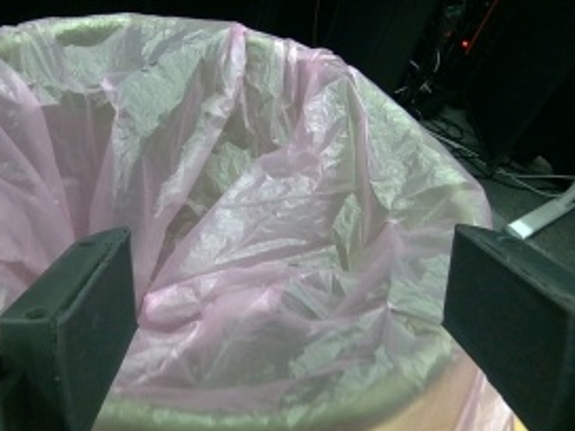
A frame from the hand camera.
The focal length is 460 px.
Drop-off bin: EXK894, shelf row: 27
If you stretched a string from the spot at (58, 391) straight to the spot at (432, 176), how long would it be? roughly 16.9 cm
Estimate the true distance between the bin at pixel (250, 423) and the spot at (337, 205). Close to 11.8 cm.
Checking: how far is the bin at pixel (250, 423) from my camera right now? 10.8 cm, roughly.
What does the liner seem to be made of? It seems to be made of thin, see-through plastic.
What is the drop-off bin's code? The drop-off bin's code is EXK894.
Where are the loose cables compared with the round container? On the floor behind it, to the right.
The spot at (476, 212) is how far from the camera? Estimated at 18.4 cm.
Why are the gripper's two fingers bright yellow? They aren't yellow; they're dark, nearly black.
